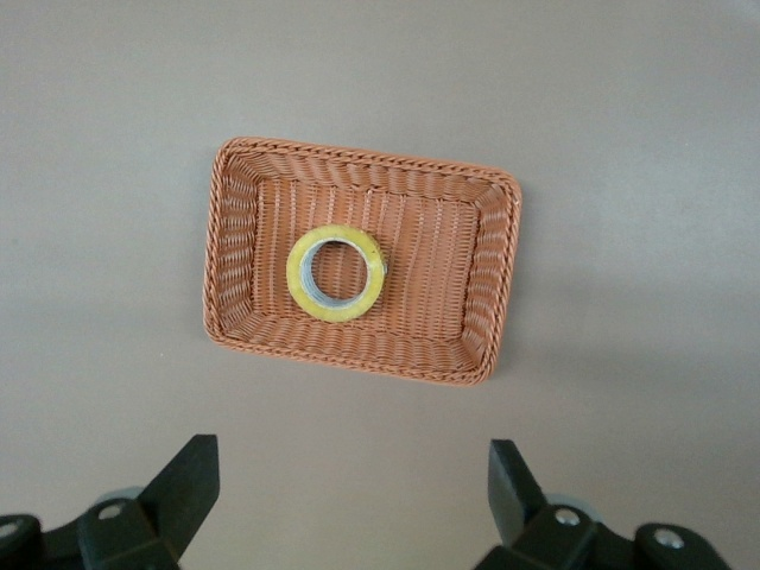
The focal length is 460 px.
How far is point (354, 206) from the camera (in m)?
0.571
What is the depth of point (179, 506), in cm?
12.3
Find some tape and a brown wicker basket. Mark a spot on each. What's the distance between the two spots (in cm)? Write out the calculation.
Tape: pixel (330, 309), depth ≈ 54.9 cm
Brown wicker basket: pixel (442, 220), depth ≈ 56.4 cm
Difference across the image ≈ 17.3 cm
Depth difference = 56.4 - 54.9 = 1.5 cm
Total distance = √(difference across the image² + depth difference²) = √(17.3² + 1.5²) = 17.4 cm
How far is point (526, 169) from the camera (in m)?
0.548
